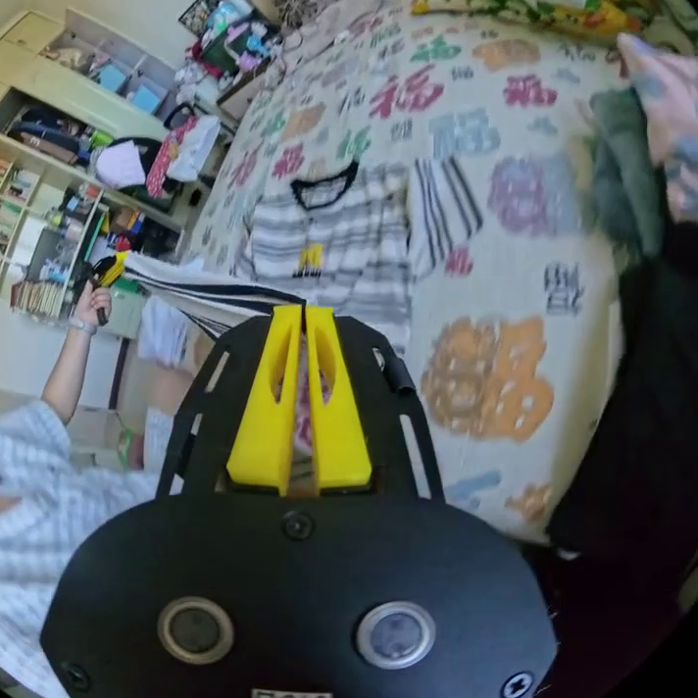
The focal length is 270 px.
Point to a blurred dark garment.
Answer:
(674, 385)

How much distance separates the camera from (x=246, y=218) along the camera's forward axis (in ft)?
2.710

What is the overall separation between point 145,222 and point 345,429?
10.154 feet

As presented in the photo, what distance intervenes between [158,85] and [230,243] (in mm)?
3037

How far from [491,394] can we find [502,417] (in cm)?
3.8

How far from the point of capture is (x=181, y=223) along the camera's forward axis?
2.363m

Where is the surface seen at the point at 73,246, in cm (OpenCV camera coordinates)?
(-252.8, -87.9, 156.8)

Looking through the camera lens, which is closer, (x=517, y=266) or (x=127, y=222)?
(x=517, y=266)

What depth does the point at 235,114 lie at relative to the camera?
5.259 ft

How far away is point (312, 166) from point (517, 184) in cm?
57.4

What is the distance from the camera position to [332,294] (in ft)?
1.891

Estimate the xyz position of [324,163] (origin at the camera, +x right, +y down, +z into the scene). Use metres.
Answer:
(-0.053, -0.528, 0.671)

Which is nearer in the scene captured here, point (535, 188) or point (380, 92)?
point (535, 188)

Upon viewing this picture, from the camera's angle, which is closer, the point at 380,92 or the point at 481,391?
the point at 481,391

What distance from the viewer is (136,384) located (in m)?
2.382

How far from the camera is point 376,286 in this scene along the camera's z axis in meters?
0.525

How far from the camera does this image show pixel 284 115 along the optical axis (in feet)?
2.897

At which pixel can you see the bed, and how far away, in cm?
[508, 228], 41.1 cm

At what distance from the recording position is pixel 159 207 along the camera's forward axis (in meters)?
2.180
